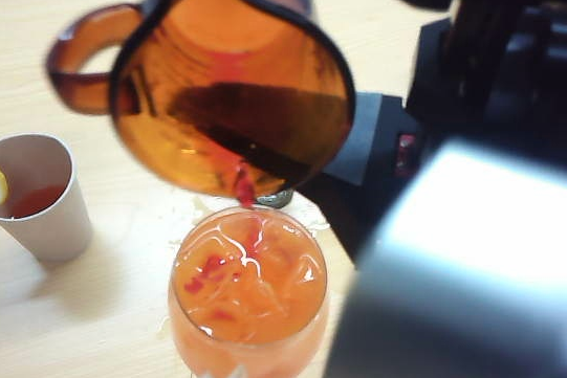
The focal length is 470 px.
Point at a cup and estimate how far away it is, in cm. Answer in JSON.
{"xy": [44, 214], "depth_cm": 32.8}
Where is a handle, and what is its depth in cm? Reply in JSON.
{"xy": [103, 28], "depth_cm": 13.7}
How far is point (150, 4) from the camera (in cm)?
9.9
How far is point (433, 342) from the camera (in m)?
0.050
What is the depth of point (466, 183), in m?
0.053
